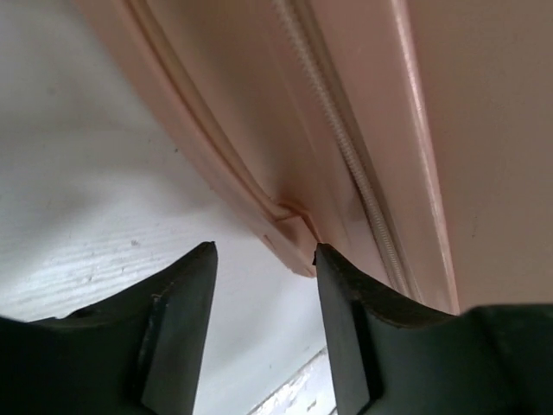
Query: how far apart the point at (107, 130) and the point at (5, 248)
[A] 6.6 centimeters [B] 13.9 centimeters
Result: A
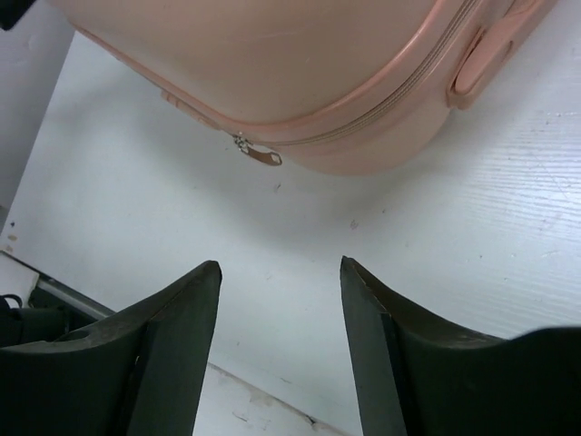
Query: how far apart the point at (564, 44) and the point at (482, 163)
[A] 10.0 centimeters [B] 17.4 centimeters
Result: A
